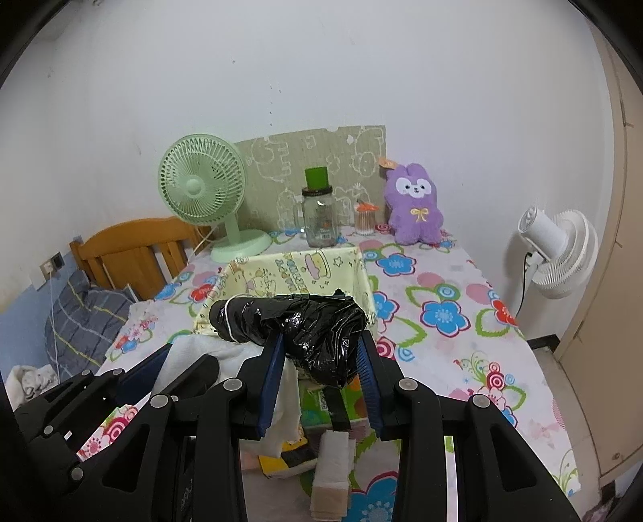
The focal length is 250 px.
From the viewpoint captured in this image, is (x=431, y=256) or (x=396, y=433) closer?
(x=396, y=433)

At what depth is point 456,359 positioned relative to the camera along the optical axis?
26.9 cm

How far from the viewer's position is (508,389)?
0.684 feet

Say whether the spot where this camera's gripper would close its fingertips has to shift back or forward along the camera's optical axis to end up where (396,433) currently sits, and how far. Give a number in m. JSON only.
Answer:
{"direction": "back", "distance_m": 0.066}

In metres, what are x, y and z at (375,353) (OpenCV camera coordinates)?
(0.023, 0.032, 0.096)

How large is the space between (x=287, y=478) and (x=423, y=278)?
38.7 cm

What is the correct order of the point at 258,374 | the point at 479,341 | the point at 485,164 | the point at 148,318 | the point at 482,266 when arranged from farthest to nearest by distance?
the point at 482,266 → the point at 485,164 → the point at 148,318 → the point at 479,341 → the point at 258,374

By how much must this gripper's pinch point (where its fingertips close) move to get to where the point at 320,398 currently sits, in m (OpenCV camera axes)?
(0.000, 0.089, 0.101)

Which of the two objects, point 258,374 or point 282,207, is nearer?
point 258,374

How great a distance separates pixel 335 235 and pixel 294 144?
27.7 centimetres

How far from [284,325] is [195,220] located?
50.5 cm

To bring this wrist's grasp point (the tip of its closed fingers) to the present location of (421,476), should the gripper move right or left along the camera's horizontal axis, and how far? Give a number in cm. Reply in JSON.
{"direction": "right", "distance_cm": 2.3}

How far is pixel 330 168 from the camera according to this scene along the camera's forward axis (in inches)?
24.56

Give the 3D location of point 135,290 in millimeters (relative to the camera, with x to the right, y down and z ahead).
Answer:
(-832, 71, 889)

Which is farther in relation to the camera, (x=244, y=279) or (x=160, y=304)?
(x=160, y=304)

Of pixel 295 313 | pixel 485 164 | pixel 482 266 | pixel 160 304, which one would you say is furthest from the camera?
pixel 482 266

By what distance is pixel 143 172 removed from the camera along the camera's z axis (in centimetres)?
64.4

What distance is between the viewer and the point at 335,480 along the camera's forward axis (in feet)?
0.534

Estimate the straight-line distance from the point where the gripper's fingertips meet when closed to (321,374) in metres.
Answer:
0.024

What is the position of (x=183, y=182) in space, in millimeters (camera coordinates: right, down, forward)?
(-284, -194, 436)

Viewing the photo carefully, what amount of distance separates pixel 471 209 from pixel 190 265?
2.712 feet

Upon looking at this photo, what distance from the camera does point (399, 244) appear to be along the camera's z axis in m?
0.559

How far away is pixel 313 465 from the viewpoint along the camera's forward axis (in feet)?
0.573

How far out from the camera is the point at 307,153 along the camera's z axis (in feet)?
1.993

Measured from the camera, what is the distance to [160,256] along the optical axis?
81.3 cm

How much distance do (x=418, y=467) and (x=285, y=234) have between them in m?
0.684

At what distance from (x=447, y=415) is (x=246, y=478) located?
22.2 centimetres
